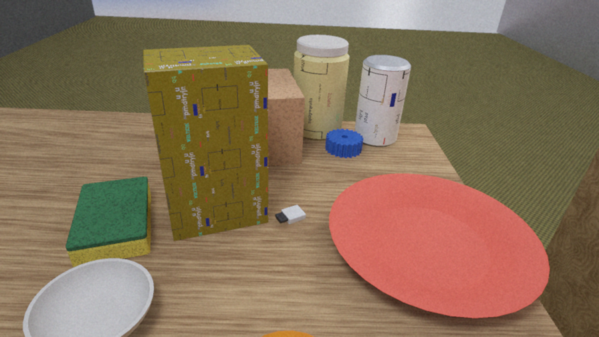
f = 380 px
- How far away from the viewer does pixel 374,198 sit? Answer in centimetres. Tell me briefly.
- Depth: 44 cm.
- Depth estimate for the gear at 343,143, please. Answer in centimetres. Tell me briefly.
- Close to 53 cm.
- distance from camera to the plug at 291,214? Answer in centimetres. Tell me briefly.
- About 42 cm from the camera.
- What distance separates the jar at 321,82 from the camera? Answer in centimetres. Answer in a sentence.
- That's 53 cm.
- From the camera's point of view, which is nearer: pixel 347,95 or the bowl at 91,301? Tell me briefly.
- The bowl at 91,301.
